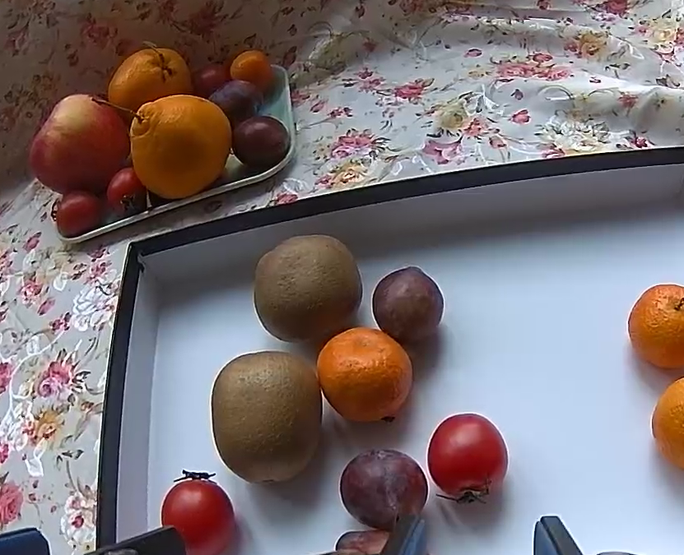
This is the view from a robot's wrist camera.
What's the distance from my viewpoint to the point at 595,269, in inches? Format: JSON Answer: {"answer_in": 12.1}
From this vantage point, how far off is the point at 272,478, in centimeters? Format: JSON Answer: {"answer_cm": 25.4}
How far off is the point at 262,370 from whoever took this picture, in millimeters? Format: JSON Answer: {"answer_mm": 260}
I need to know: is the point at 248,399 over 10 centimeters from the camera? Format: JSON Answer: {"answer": true}
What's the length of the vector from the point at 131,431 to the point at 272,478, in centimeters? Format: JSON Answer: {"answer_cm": 8.4}
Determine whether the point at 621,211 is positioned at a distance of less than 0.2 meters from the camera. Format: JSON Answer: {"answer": false}
